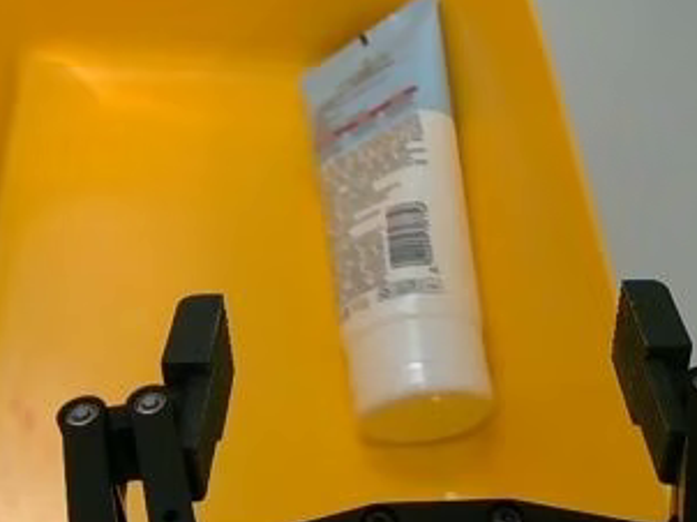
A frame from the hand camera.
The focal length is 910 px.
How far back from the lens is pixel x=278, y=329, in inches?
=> approx. 13.7 inches
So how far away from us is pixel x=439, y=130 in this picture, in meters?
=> approx. 0.347 meters
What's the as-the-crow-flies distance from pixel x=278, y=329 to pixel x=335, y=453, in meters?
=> approx. 0.053 meters
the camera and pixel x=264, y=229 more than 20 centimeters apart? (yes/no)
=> yes
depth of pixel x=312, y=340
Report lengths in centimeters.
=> approx. 34.7 centimeters
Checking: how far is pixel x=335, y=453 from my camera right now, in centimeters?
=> approx. 32.6 centimeters
